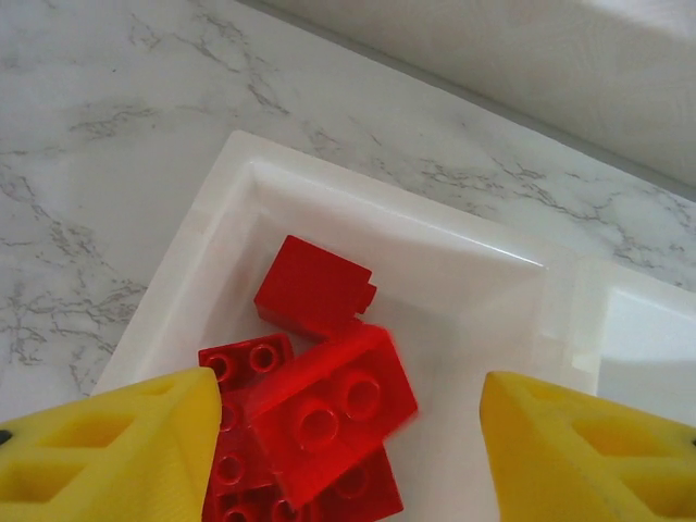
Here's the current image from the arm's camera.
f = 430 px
Which is nearer to the camera, would you say: the spot at x=532, y=447 or the spot at x=248, y=330?
A. the spot at x=532, y=447 B. the spot at x=248, y=330
A
Hey, which is nearer the camera, the spot at x=60, y=120 or the spot at x=41, y=418?
A. the spot at x=41, y=418 B. the spot at x=60, y=120
A
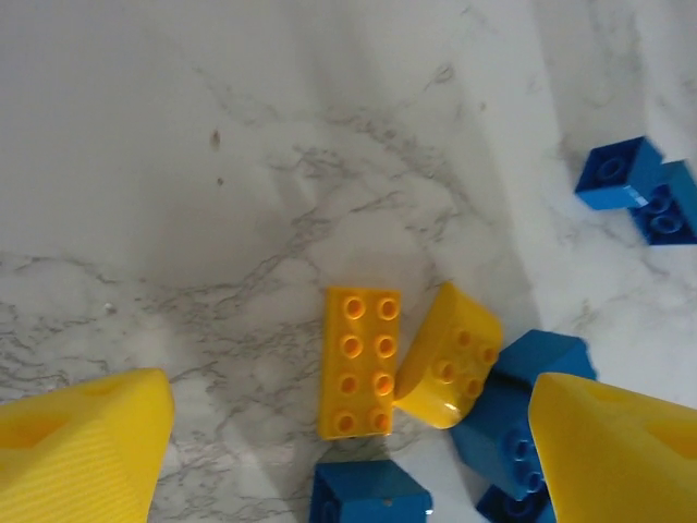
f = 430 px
Which is nearer to the camera, would you say: the spot at x=500, y=472 or the spot at x=29, y=379?
A. the spot at x=29, y=379 B. the spot at x=500, y=472
A
Hey, which is nearer the camera, the spot at x=647, y=426 or the spot at x=684, y=195?
A. the spot at x=684, y=195 B. the spot at x=647, y=426
B
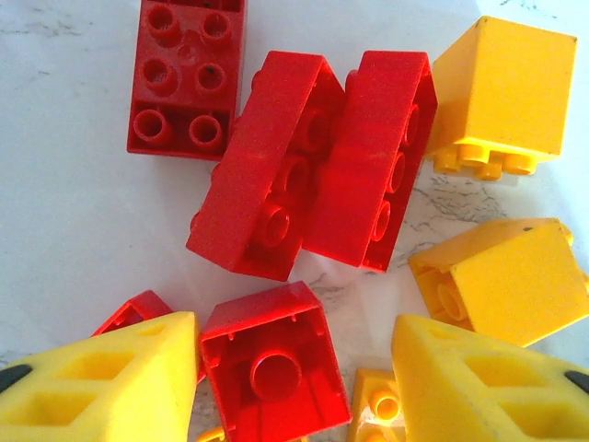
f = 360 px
Which is nearer to the camera, would you say: the spot at x=241, y=76 or the spot at x=307, y=363?
A. the spot at x=307, y=363 B. the spot at x=241, y=76
A
Hey, which is nearer the camera, the spot at x=304, y=36 or the spot at x=450, y=426?
A. the spot at x=304, y=36 B. the spot at x=450, y=426
B
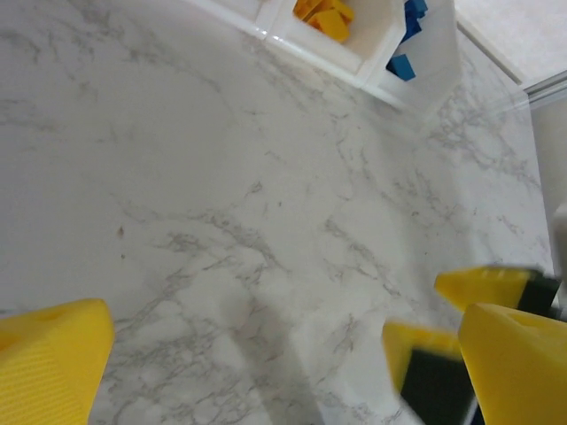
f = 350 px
Which is nearer to the camera, would you say: the spot at x=377, y=27 or the spot at x=37, y=232?
A. the spot at x=377, y=27 B. the spot at x=37, y=232
B
Hey, which is nearer the camera, the spot at x=289, y=392 or the spot at x=85, y=114?
A. the spot at x=85, y=114 B. the spot at x=289, y=392
A
